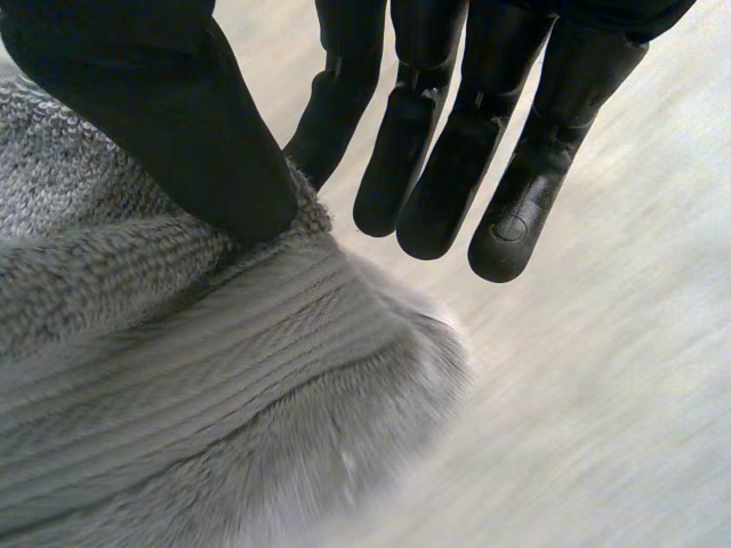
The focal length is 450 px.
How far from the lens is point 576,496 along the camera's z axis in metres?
0.497

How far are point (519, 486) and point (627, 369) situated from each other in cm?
18.1

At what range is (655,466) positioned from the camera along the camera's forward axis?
0.491 m

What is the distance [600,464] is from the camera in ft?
1.632

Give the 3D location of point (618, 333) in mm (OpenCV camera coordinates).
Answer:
(291, 72, 506)

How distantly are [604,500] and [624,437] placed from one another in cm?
7.6

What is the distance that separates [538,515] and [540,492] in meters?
0.025

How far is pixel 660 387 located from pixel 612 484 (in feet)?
0.397

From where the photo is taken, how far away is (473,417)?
1.714 ft

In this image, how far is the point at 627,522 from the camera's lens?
503 millimetres

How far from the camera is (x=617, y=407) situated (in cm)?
49.9

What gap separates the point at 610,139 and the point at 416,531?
1.657 ft

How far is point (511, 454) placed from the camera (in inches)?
20.17

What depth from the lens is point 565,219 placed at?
0.520 meters

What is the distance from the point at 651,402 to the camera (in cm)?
49.8

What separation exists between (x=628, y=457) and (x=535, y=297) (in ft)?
0.666

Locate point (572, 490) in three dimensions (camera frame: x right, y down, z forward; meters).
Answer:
(0.236, 0.246, 0.499)

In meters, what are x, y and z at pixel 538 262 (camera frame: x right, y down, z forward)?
(0.206, -0.010, 0.522)
